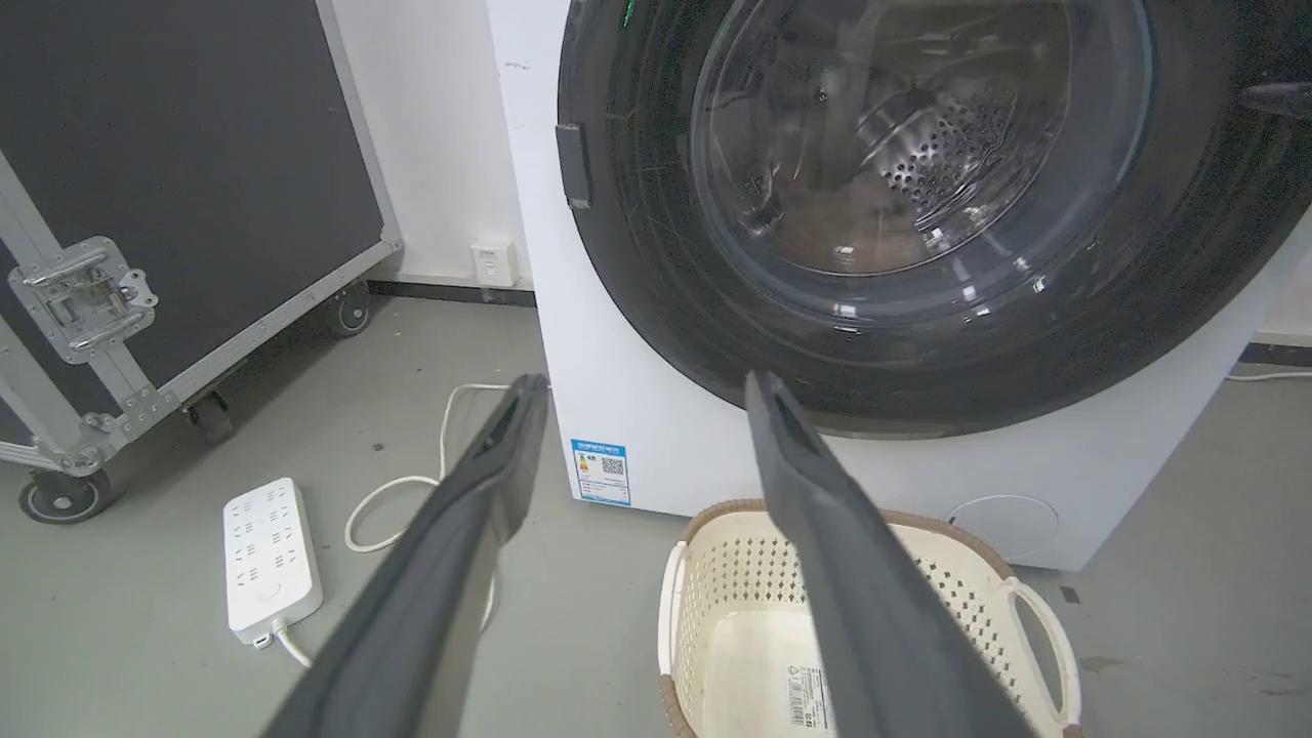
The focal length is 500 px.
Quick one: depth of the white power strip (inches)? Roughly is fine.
Roughly 23 in
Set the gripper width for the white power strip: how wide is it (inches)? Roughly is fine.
Roughly 4 in
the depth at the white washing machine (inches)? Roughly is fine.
Roughly 16 in
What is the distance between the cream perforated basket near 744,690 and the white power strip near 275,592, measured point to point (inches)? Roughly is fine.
Roughly 22 in
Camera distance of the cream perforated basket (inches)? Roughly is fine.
Roughly 20 in
